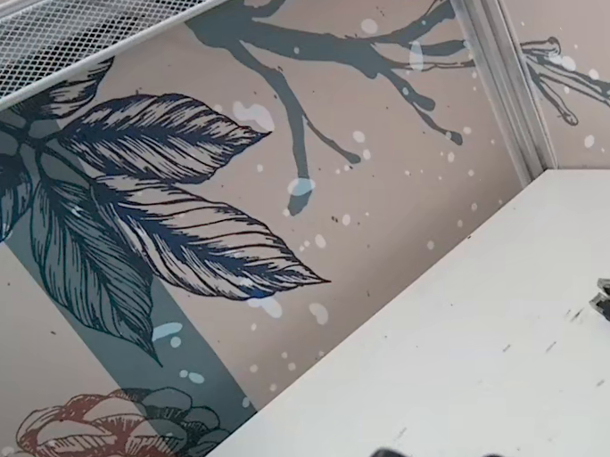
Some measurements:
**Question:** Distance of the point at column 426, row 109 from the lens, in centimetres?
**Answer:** 72.4 centimetres

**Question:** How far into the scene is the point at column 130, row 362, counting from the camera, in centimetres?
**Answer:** 62.6 centimetres

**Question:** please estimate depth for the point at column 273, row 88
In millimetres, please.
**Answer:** 662 millimetres

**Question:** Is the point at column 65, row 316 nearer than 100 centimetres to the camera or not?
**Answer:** yes

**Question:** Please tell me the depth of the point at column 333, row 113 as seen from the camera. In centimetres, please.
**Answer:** 68.6 centimetres

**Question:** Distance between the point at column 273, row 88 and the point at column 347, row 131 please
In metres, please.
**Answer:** 0.090 metres

